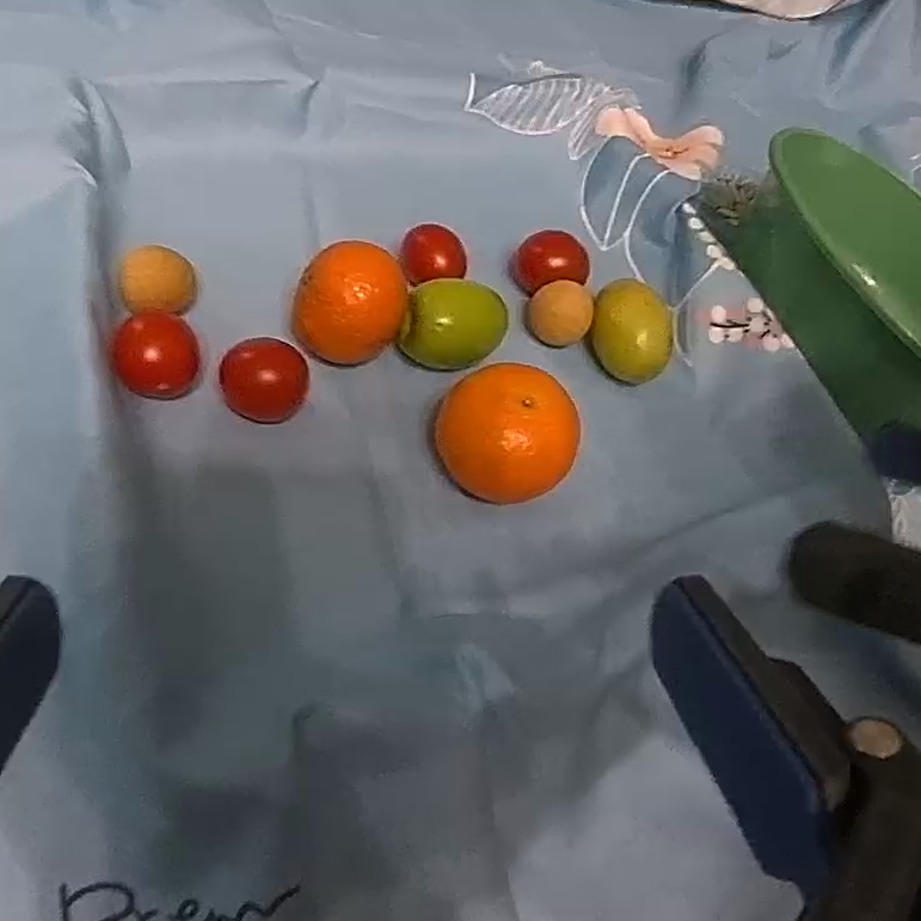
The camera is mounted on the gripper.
- Starting at the middle of the photo, does the path to the small yellow fruit near (x=155, y=280) head away from or towards the right border?
- Away from.
- In the camera's view, should the gripper head left or right to get from the small yellow fruit near (x=155, y=280) to the small orange fruit near (x=507, y=430)?
- Right.
